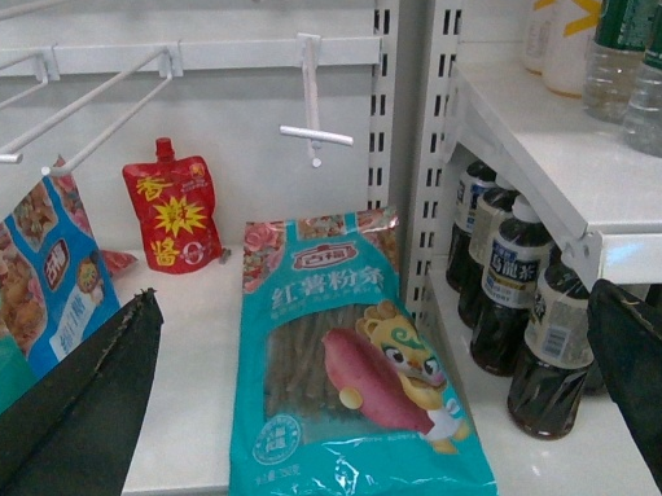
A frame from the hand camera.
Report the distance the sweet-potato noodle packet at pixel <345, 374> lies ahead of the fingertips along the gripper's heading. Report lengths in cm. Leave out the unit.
23
